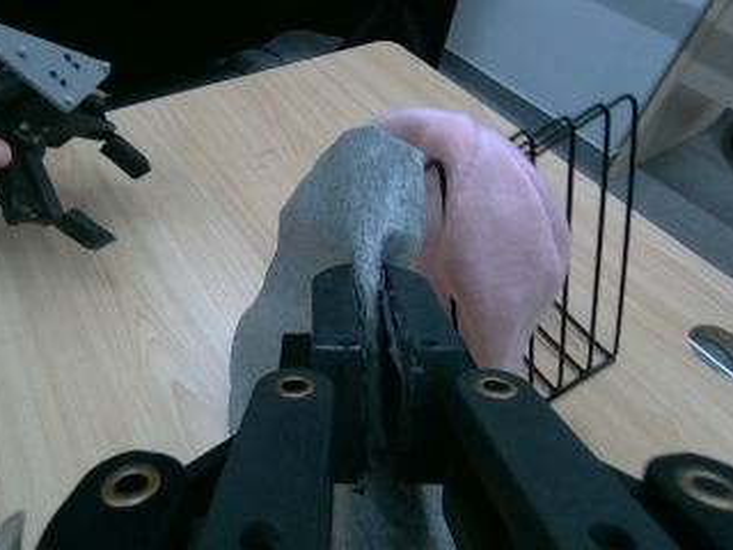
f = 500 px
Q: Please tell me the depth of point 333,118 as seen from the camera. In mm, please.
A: Approximately 573 millimeters.
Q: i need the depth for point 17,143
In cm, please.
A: About 31.9 centimeters from the camera.
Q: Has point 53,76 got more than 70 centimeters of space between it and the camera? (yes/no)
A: no
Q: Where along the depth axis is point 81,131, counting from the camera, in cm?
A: It's 37.2 centimeters away.
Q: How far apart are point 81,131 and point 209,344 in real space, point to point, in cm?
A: Estimated: 19.7 centimeters.
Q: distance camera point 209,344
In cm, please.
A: 36.7 centimeters or so.
